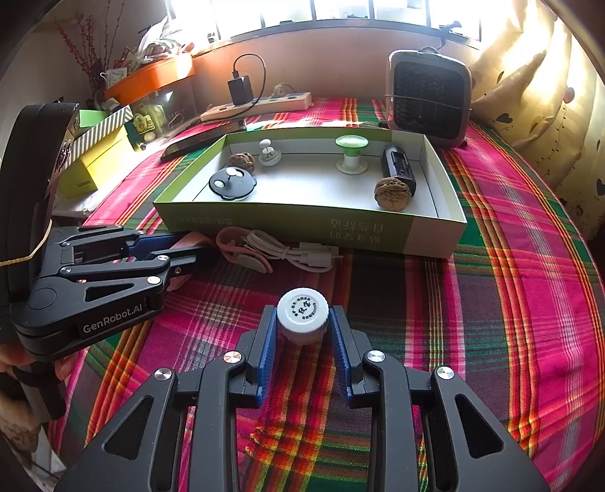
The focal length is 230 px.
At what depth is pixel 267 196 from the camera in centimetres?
21.0

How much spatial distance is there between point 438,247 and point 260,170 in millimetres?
196

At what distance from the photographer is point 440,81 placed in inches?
7.32

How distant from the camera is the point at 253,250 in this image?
0.146m

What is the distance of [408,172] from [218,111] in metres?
0.450

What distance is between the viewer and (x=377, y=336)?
0.390ft

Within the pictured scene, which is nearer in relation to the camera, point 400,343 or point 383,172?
point 400,343

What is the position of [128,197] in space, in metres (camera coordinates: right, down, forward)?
(-0.263, -0.087, 0.278)

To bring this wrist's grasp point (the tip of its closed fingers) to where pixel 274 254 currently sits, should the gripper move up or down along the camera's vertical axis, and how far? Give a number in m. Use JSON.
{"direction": "up", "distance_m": 0.036}

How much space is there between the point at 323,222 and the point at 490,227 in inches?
6.14

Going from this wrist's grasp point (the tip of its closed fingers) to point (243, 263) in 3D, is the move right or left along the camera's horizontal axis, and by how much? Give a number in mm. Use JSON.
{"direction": "left", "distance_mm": 40}

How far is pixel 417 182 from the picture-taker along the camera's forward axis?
0.200m

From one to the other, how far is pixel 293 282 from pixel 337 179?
0.118 m

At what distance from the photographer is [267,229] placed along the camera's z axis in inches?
6.27

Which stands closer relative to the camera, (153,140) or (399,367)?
(399,367)

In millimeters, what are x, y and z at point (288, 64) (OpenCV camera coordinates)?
(-31, -485, 450)

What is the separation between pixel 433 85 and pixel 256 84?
0.493 metres

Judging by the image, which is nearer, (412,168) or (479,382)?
(479,382)

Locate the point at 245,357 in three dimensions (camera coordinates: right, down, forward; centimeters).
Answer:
(-2.1, 3.9, 8.0)

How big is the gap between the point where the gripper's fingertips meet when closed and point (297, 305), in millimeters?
16

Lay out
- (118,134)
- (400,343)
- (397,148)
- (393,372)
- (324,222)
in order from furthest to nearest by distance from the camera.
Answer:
(118,134) → (397,148) → (324,222) → (400,343) → (393,372)

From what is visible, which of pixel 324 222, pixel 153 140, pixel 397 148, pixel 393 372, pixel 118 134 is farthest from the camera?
pixel 153 140

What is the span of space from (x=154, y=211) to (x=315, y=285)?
0.705 feet

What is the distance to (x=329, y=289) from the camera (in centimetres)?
14.3

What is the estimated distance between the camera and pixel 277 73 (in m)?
0.473

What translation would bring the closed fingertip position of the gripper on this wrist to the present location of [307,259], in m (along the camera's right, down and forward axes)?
(0.003, -0.033, 0.013)

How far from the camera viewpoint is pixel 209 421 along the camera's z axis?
0.048 metres
